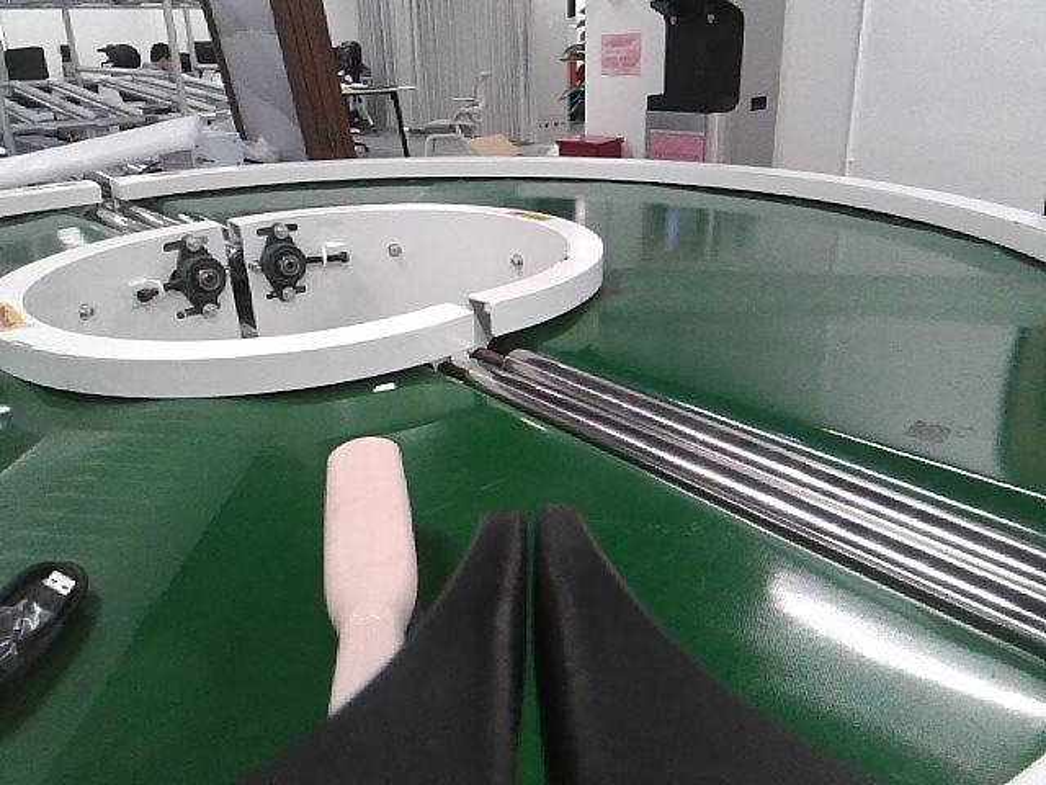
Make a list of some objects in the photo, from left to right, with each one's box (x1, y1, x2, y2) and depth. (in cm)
black metal part: [137, 236, 227, 319]; 102.9 cm
black metal part: [257, 222, 309, 299]; 111.0 cm
metal rod: [466, 365, 1046, 654]; 37.5 cm

